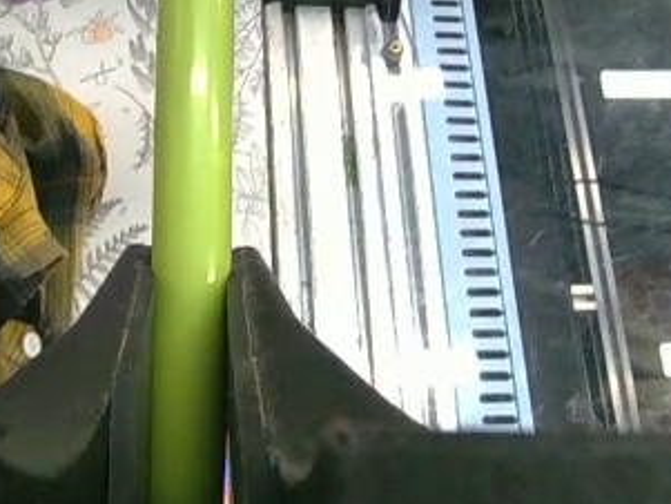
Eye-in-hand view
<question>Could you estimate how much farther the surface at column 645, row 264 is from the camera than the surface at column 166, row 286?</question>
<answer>~389 mm</answer>
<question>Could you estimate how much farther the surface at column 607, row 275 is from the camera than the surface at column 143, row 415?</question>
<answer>~399 mm</answer>
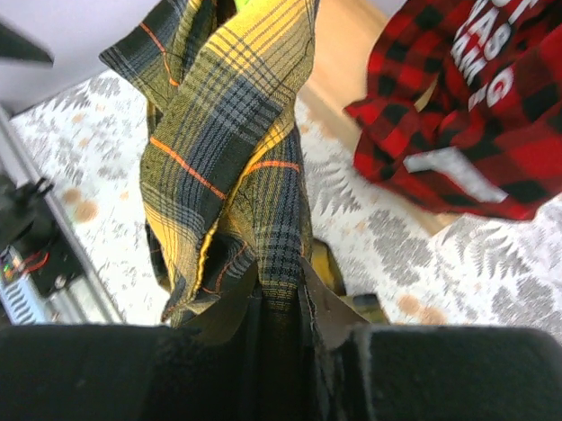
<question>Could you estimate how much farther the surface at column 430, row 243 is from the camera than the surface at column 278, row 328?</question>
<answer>~469 mm</answer>
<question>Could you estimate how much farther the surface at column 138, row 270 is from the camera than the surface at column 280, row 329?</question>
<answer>~443 mm</answer>
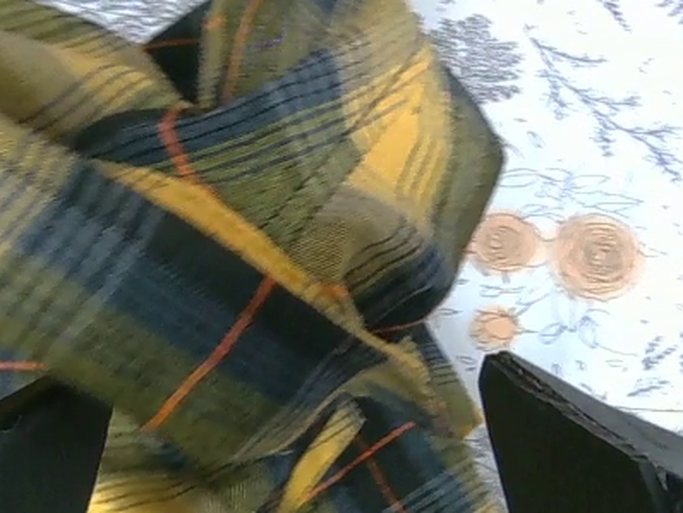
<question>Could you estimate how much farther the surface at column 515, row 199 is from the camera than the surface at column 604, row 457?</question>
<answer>~216 mm</answer>
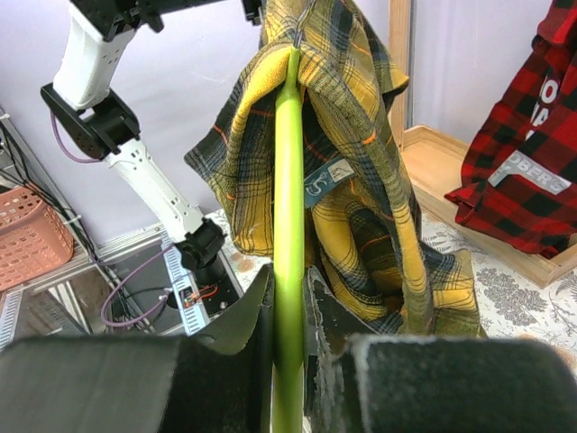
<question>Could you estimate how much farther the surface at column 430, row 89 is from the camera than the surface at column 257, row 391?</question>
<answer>~969 mm</answer>
